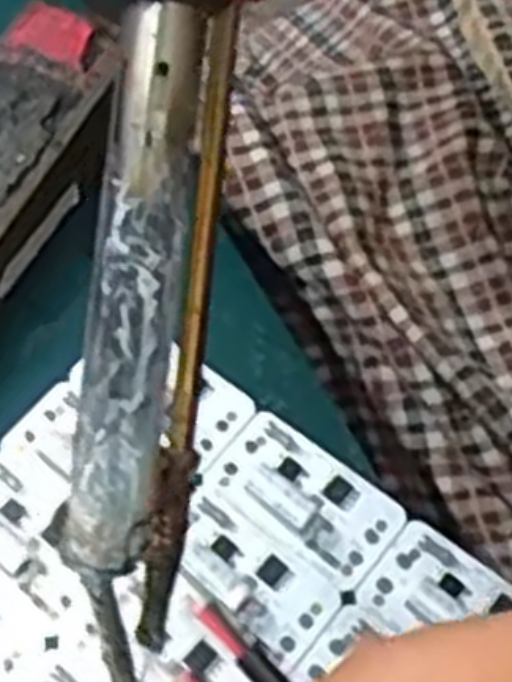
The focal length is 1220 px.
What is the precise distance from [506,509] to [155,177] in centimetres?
17.3

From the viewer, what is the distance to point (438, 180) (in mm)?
330

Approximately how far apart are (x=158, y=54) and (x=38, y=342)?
93 mm

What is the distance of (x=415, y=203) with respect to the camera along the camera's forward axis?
329mm

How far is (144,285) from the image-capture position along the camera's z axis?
0.18 meters

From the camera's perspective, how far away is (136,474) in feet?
0.59

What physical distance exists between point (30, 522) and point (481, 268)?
147 millimetres

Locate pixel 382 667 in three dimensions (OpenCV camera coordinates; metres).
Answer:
(0.016, 0.042, 0.166)

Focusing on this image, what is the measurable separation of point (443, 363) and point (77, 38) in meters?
0.12

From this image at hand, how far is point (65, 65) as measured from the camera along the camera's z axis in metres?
0.27

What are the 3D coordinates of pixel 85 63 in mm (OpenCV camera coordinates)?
(-38, -62, 267)

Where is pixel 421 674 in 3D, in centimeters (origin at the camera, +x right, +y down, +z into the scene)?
(2.0, 4.1, 16.0)

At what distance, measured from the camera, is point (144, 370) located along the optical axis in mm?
178

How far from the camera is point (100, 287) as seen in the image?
178 millimetres

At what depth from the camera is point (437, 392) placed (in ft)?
0.99

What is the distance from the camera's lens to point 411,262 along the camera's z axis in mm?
325
